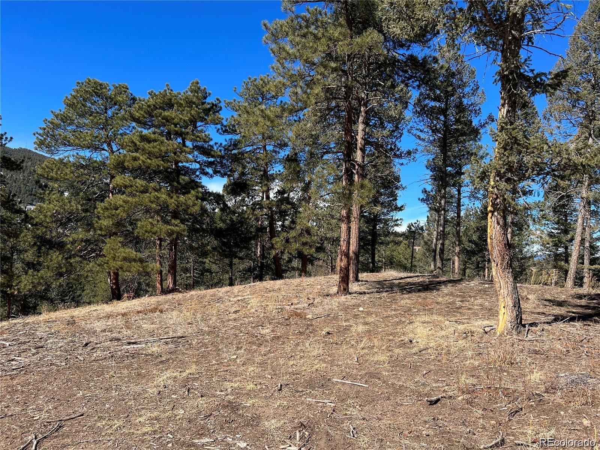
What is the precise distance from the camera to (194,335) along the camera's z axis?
7234 mm

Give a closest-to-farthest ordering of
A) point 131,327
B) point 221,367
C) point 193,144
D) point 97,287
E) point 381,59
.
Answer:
point 221,367 → point 131,327 → point 381,59 → point 193,144 → point 97,287

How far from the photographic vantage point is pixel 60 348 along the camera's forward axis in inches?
255

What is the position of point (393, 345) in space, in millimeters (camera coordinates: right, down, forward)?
(1838, 2378, 6070)

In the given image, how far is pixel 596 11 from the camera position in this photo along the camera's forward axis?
39.3ft

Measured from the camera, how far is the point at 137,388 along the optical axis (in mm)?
4562

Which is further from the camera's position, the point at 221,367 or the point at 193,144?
the point at 193,144

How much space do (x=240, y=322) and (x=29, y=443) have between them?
511 centimetres

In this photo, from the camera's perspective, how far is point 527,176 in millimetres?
5801

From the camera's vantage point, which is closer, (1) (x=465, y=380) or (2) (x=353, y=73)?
(1) (x=465, y=380)

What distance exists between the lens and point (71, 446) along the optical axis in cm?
328

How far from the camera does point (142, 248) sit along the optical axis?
16.1 meters

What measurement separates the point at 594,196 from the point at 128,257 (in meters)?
15.8

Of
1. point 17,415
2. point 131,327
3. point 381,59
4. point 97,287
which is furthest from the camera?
point 97,287

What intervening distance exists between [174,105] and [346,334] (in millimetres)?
13797

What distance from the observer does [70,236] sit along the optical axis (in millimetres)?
14609

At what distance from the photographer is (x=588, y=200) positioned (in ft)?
41.9

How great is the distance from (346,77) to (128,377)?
10254mm

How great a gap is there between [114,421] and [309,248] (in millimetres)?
14327

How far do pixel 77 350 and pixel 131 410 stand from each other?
3355mm

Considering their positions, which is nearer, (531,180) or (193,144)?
(531,180)

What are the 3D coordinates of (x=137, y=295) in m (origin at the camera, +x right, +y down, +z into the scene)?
(-11.61, 5.05, 21.98)

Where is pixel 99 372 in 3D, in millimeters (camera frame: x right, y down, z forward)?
(-3400, 2514, 5230)
